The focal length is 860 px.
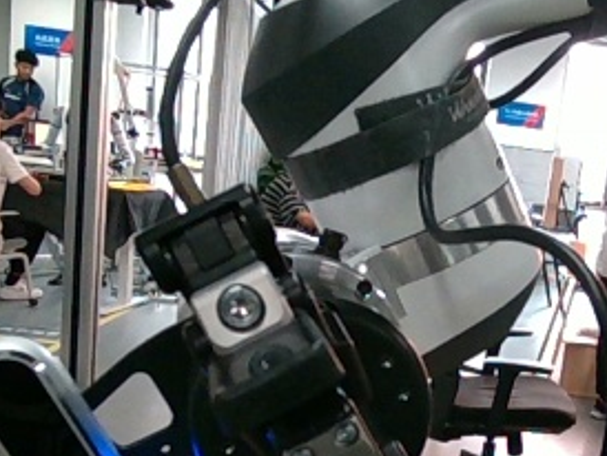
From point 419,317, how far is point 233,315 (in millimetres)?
153

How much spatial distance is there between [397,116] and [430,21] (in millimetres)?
45

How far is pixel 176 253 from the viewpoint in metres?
0.287

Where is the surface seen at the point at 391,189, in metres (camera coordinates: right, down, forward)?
(0.041, -0.018, 0.401)

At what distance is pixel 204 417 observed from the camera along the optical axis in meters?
0.281

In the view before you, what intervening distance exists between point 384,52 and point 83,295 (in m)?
0.909

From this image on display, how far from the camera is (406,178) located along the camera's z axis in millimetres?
399

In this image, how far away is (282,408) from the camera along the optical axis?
25.8 centimetres

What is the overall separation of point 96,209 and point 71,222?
0.121 ft

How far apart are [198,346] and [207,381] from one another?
1.2 cm

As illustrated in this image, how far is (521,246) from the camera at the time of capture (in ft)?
1.334

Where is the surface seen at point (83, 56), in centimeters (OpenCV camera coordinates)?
(-27.2, -21.3, 119.3)

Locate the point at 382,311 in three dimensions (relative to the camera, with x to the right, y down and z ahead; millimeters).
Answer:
(29, 30, 310)

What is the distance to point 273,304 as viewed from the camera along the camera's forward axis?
0.273 m

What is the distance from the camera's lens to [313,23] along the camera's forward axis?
0.405m

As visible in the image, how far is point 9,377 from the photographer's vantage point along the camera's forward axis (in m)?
0.224

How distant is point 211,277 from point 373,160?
14.1 centimetres

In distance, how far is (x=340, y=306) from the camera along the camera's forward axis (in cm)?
29.6
